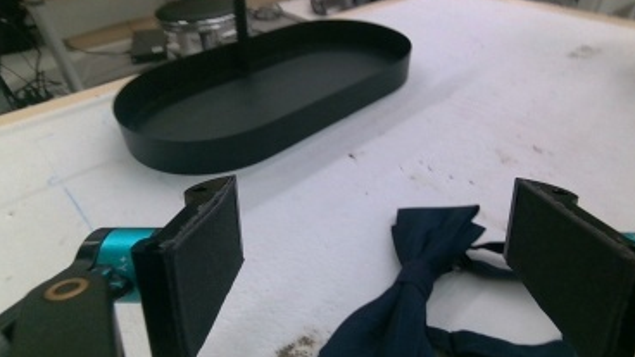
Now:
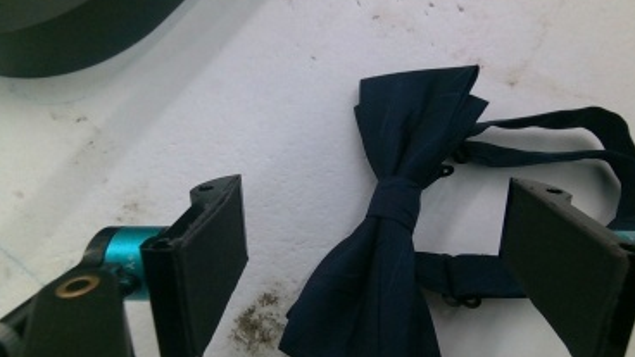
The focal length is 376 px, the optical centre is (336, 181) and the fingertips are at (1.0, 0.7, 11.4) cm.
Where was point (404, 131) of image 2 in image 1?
[426, 237]
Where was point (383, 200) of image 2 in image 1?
[407, 273]
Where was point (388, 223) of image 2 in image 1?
[409, 286]
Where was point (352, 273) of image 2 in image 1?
[377, 318]
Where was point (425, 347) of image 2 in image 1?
out of view
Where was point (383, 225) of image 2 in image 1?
[405, 288]
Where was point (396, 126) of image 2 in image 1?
[420, 233]
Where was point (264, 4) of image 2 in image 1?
[338, 159]
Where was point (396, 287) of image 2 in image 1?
[410, 328]
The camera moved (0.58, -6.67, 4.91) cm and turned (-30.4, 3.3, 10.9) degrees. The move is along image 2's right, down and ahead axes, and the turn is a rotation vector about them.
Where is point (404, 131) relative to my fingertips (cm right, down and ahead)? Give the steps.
In image 1: (426, 237)
Lens distortion: small
Corrected for the turn = (426, 237) rotated by (30.4, -3.3, -10.9) degrees = (398, 13)
Parallax in y = 13 - 131 = -118 px
Pixels from centre = 13 - 181 = -168 px
Depth = (focal length * move down - pixels from centre * move ahead) / parallax = (376 * (-6.67) - (-168) * 4.91) / (-118) = (-2507.92 - (-824.88)) / (-118) = -1683.04 / (-118) = 14.3 cm
Right of the camera = (x - centre x) * depth / focal length = (404 - 336) * 14.3 / 376 = 2.6 cm
Down from the camera = (y - centre y) * depth / focal length = (131 - 181) * 14.3 / 376 = -1.9 cm
Offset = (right, down, depth) - fingertips = (2.6, -1.9, 14.3) - (1.0, 0.7, 11.4) = (1.6, -2.6, 2.9) cm
Is that point where the fingertips would close? no
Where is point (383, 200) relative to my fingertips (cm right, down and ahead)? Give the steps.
In image 1: (407, 273)
Lens distortion: small
Corrected for the turn = (407, 273) rotated by (30.4, -3.3, -10.9) degrees = (382, 56)
Parallax in y = 56 - 200 = -144 px
Pixels from centre = 56 - 181 = -125 px
Depth = (focal length * move down - pixels from centre * move ahead) / parallax = (376 * (-6.67) - (-125) * 4.91) / (-144) = (-2507.92 - (-613.75)) / (-144) = -1894.17 / (-144) = 13.2 cm
Right of the camera = (x - centre x) * depth / focal length = (383 - 336) * 13.2 / 376 = 1.6 cm
Down from the camera = (y - centre y) * depth / focal length = (200 - 181) * 13.2 / 376 = 0.7 cm
Offset = (right, down, depth) - fingertips = (1.6, 0.7, 13.2) - (1.0, 0.7, 11.4) = (0.6, 0.0, 1.8) cm
Is that point where the fingertips would close? no
